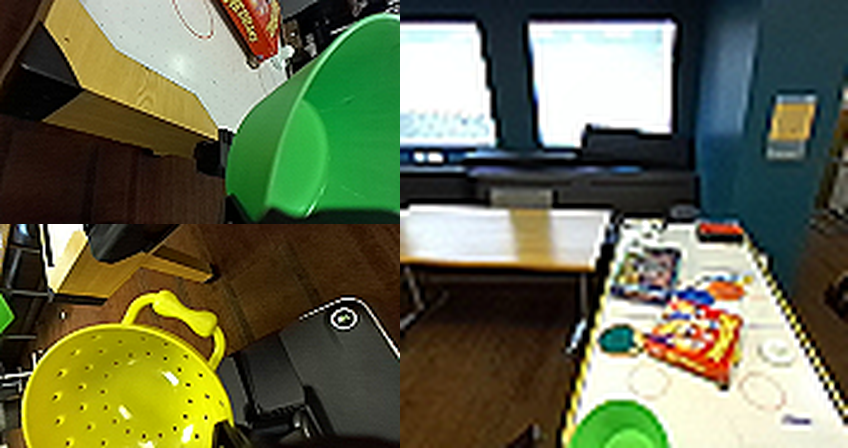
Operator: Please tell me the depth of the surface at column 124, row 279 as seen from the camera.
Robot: ~55.5 centimeters.
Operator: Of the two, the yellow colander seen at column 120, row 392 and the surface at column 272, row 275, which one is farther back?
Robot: The surface at column 272, row 275.
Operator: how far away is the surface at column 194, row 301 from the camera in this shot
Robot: ~125.7 centimeters.
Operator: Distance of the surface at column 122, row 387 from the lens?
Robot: ~16.8 centimeters.
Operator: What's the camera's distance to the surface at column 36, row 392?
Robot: ~15.1 centimeters.
